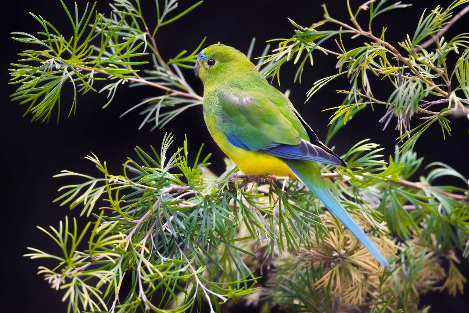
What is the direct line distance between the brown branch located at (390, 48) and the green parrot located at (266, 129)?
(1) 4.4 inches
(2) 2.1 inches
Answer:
1
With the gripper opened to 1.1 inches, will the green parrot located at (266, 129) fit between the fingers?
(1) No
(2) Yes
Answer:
1
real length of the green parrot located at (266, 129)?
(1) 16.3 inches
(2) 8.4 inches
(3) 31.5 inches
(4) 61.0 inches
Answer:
2
